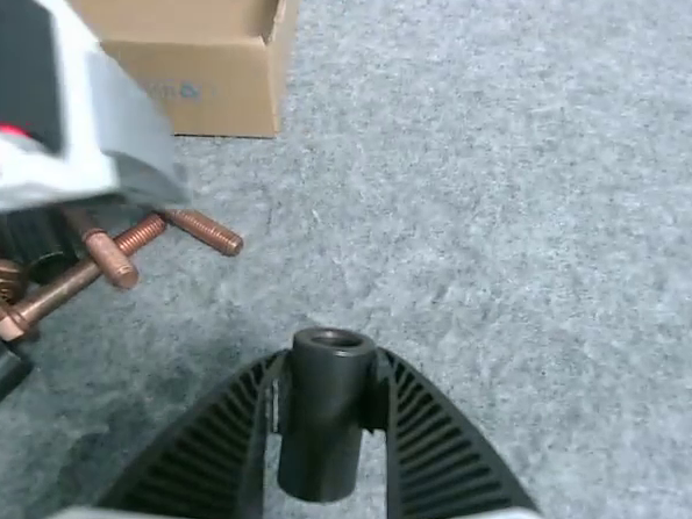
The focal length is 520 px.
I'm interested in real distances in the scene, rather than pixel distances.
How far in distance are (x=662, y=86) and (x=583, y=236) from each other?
5.16 inches

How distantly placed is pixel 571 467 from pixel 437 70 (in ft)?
0.718

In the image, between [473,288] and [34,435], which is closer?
[34,435]

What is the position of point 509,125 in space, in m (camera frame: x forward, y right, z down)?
(0.272, 0.085, -0.069)

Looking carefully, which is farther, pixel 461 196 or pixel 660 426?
pixel 461 196

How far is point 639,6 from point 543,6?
6.5 centimetres

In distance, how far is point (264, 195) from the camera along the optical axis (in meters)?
0.240

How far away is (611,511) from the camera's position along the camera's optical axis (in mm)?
163

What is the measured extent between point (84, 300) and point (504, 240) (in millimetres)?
173

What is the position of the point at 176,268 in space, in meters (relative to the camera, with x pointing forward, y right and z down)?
(0.216, -0.069, 0.004)

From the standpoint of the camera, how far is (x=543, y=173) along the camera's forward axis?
0.251 meters

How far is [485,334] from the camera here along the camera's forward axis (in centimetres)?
20.0

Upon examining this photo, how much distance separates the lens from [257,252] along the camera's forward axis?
222 mm

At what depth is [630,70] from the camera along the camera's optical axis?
0.988 feet

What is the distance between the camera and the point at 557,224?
0.763ft

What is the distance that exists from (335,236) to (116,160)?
4.51 inches

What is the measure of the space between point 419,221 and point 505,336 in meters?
0.064

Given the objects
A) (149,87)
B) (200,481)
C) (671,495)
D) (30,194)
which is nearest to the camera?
(200,481)

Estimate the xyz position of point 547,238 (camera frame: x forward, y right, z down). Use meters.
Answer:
(0.228, 0.088, -0.009)

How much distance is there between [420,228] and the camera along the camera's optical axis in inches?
9.08

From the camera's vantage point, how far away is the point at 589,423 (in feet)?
0.590

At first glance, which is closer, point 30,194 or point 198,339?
point 30,194

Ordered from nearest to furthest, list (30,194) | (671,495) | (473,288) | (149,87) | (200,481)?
(200,481), (30,194), (671,495), (473,288), (149,87)
